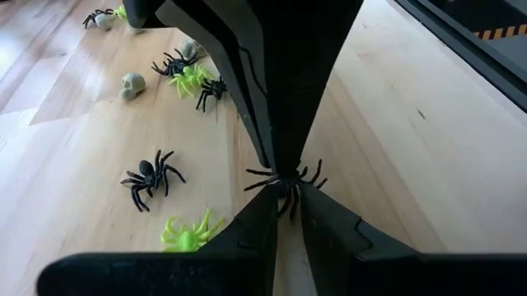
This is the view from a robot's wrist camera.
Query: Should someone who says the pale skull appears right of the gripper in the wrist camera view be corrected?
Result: Yes
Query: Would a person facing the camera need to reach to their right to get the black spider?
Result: Yes
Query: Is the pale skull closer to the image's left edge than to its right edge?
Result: Yes
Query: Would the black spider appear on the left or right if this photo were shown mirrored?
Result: Right
